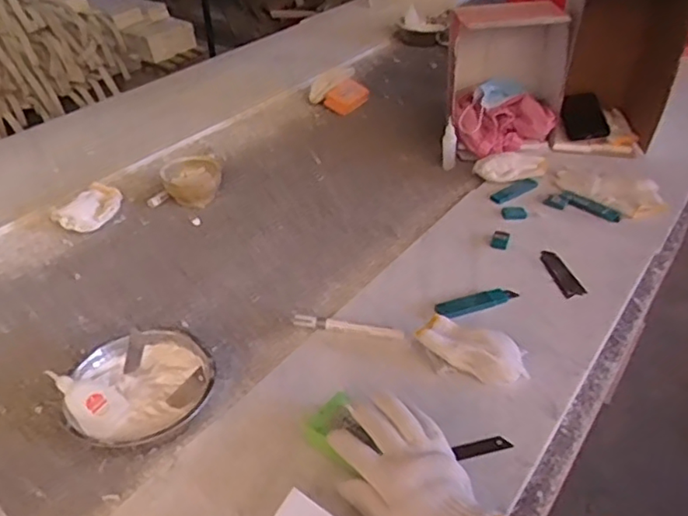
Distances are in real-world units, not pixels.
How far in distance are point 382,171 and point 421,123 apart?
256 millimetres

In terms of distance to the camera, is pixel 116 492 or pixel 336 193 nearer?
pixel 116 492

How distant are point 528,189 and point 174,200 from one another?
61.2 centimetres

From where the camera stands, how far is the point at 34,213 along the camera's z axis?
3.340ft

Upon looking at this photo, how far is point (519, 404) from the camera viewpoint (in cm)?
69.5

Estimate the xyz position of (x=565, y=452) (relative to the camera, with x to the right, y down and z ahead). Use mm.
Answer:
(239, 210, 661)

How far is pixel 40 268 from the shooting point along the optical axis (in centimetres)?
89.5

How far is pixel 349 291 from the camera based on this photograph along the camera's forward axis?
0.843 metres

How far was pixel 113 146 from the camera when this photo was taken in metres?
1.198

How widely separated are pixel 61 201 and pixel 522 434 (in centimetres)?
83.6

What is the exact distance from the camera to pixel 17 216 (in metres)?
1.012

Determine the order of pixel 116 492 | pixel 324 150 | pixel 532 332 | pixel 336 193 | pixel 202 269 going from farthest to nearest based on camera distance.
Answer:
pixel 324 150
pixel 336 193
pixel 202 269
pixel 532 332
pixel 116 492

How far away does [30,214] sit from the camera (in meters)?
1.015

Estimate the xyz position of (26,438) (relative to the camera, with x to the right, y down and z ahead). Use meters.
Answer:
(-0.343, 0.195, 0.662)

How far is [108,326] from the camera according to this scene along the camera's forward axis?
31.47 inches

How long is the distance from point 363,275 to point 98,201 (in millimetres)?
454

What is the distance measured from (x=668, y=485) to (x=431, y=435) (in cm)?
139.5

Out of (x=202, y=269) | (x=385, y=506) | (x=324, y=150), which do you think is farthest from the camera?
(x=324, y=150)

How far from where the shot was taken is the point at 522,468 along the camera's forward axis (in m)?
0.626

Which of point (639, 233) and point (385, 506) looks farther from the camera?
point (639, 233)

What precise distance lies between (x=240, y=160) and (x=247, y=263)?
1.027 ft

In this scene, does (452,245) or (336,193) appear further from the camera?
(336,193)

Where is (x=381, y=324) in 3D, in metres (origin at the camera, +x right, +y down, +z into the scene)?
(0.049, 0.088, 0.811)
